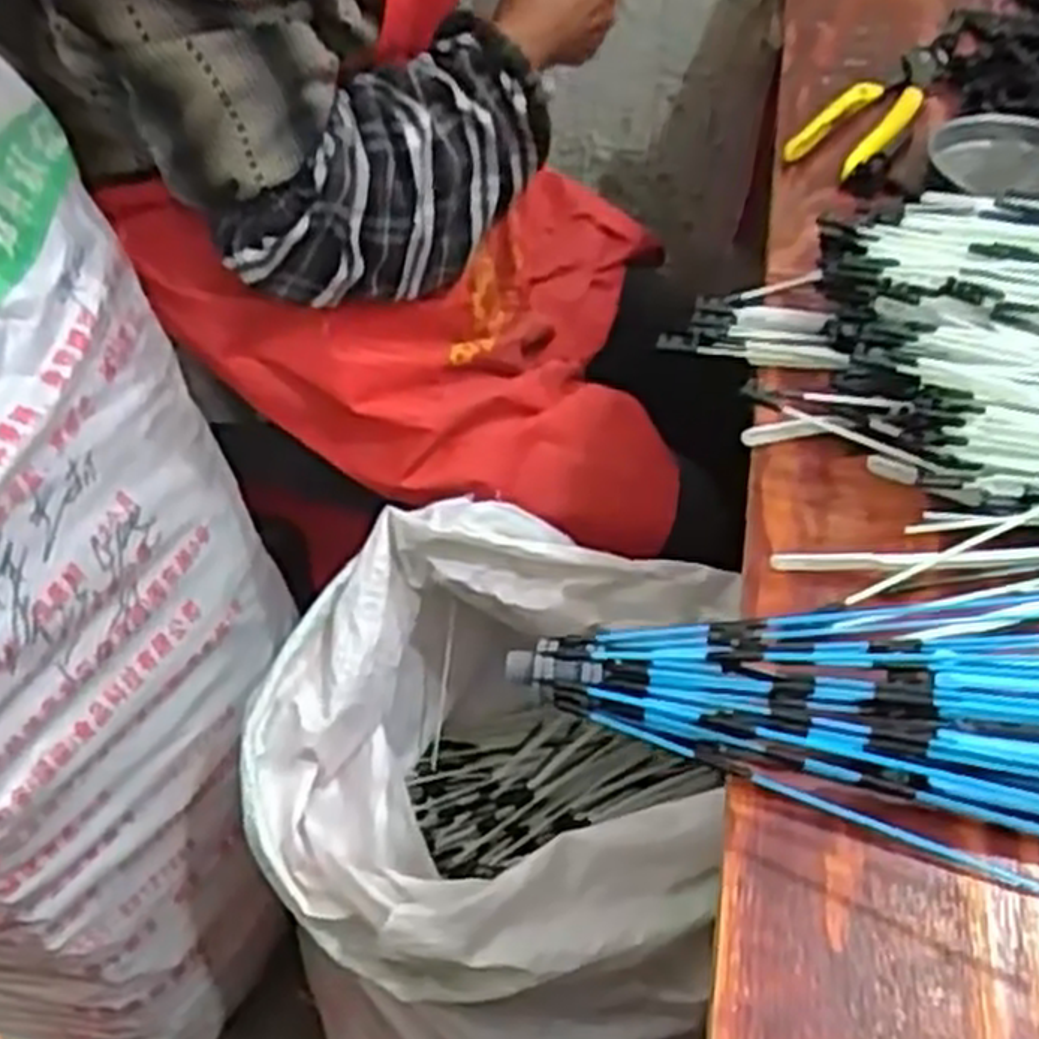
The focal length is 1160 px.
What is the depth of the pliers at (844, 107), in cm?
78.8
